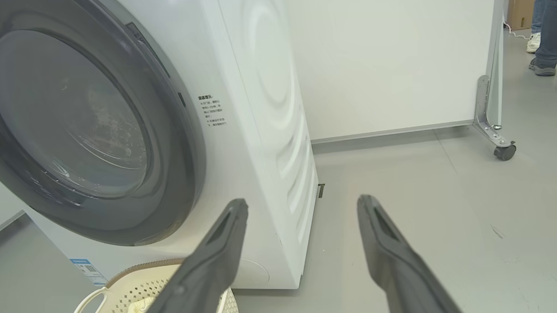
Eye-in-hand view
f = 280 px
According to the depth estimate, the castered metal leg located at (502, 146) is 81.4 centimetres from the camera.
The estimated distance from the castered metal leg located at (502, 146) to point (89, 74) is 105.8 centimetres.
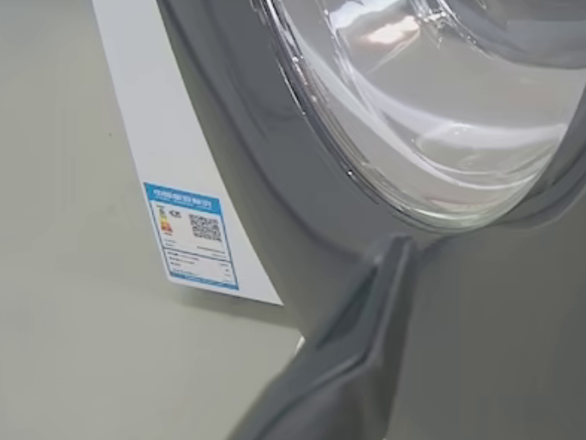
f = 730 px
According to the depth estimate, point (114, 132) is 95.4 centimetres from the camera.
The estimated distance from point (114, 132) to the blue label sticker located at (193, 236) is 33.3 centimetres.
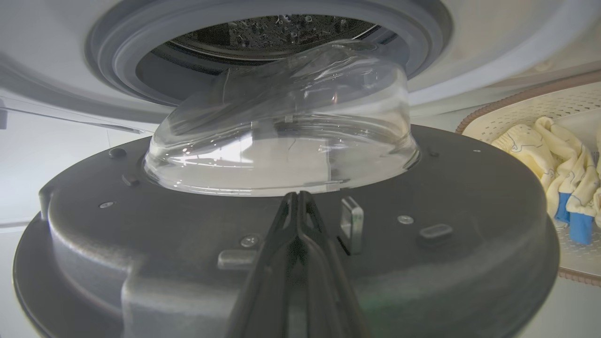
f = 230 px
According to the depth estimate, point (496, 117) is 37.0 centimetres from the camera.
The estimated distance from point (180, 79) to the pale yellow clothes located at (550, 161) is 55.6 centimetres.
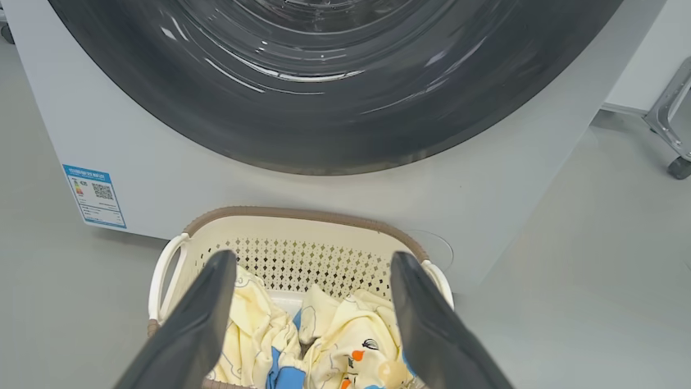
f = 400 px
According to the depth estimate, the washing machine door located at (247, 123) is 38.5 centimetres from the camera.
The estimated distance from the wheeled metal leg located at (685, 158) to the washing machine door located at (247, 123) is 107.3 centimetres.
